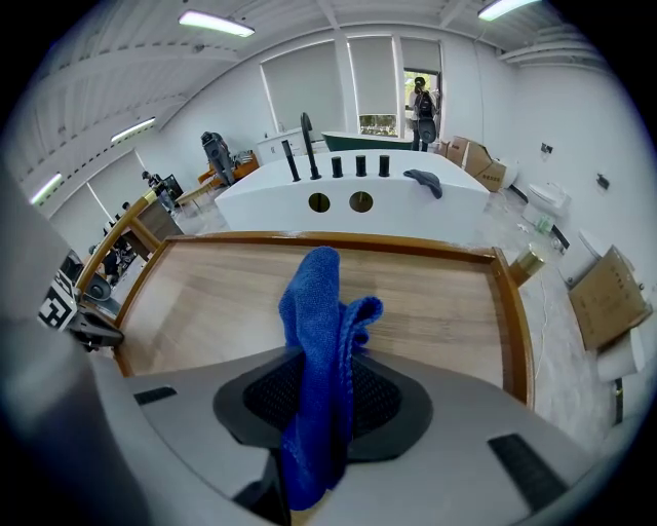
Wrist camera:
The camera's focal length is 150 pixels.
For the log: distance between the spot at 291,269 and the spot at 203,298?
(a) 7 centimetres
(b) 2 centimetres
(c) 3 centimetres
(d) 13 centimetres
(d) 13 centimetres
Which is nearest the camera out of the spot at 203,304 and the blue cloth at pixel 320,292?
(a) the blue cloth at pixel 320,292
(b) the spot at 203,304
(a) the blue cloth at pixel 320,292
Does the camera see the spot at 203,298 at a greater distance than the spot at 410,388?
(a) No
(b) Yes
(b) Yes
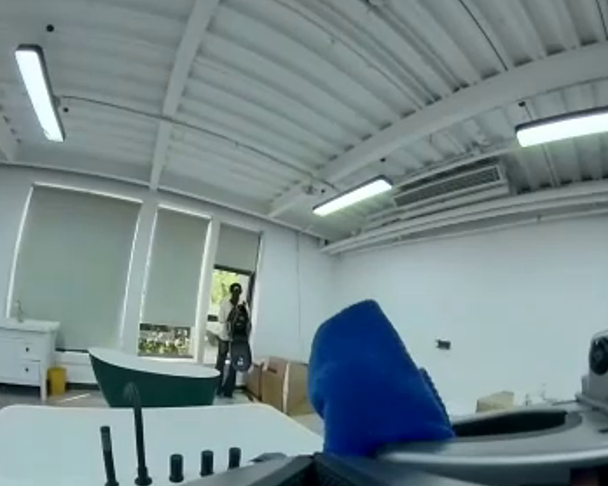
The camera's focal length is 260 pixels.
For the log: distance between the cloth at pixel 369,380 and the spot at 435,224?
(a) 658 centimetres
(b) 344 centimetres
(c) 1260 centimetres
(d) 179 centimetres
(b) 344 centimetres
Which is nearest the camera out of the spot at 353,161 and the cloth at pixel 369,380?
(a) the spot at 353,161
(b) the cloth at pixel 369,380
(b) the cloth at pixel 369,380
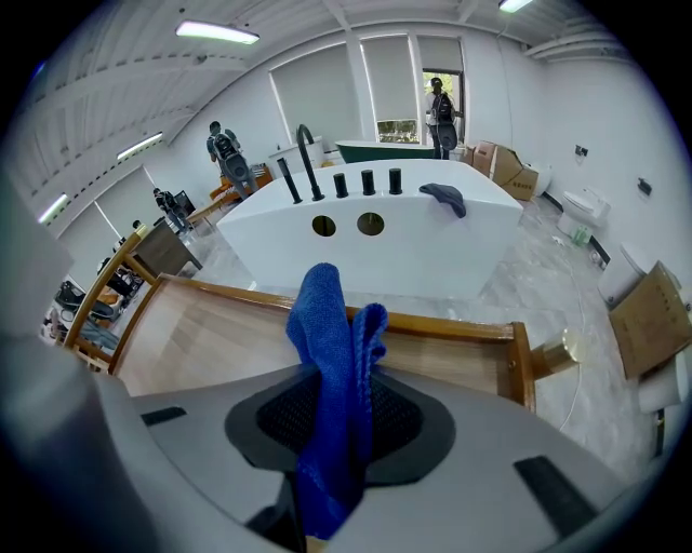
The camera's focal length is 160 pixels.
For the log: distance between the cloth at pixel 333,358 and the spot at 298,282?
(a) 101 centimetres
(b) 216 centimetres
(a) 101 centimetres
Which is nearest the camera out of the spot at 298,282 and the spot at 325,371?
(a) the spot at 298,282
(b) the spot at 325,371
(b) the spot at 325,371
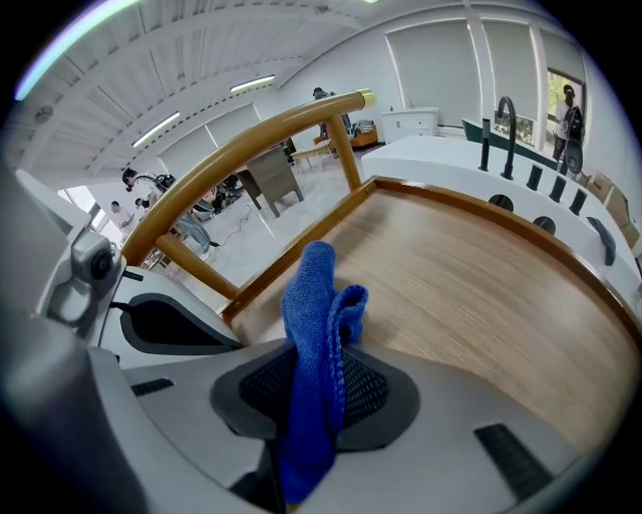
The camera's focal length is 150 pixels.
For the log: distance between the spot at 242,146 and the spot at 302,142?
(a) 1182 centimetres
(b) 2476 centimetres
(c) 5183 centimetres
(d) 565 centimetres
(d) 565 centimetres
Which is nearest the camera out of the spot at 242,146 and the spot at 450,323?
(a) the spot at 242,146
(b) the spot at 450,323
(b) the spot at 450,323
